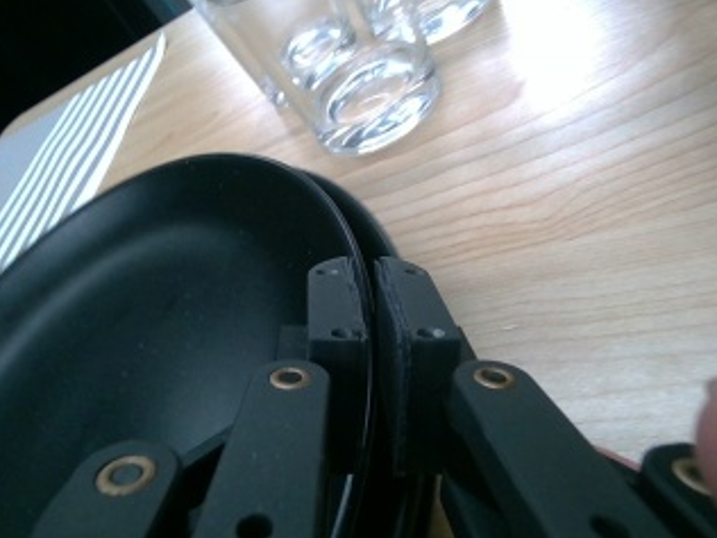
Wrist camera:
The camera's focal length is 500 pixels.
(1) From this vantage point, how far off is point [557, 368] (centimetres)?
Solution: 13.3 cm
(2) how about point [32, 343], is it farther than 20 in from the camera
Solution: nope
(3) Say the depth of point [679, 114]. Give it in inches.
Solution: 6.3 in
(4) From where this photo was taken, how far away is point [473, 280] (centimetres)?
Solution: 16.0 cm
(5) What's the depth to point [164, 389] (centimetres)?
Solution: 17.4 cm
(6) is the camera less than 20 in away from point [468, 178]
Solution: yep
